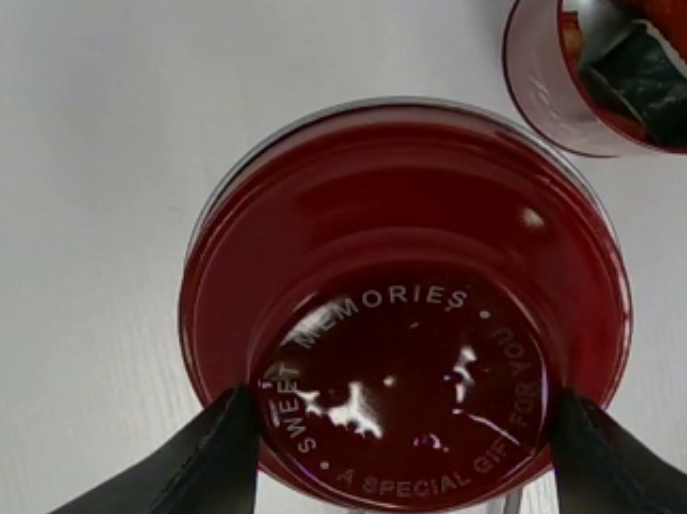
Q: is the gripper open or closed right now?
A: open wide, around an object
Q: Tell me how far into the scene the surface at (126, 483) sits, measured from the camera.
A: 10.0 cm
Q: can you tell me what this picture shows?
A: two dark gripper fingers are on either side of a shiny, round dark red object with lettering on it, above a pale surface, with part of a container holding assorted items in the top right corner.
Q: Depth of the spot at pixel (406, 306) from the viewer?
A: 13.0 cm
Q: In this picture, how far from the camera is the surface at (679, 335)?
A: 35.3 cm
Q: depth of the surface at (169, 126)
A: 35.1 cm
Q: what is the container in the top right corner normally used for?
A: it's normally used for holding small items or drinks.
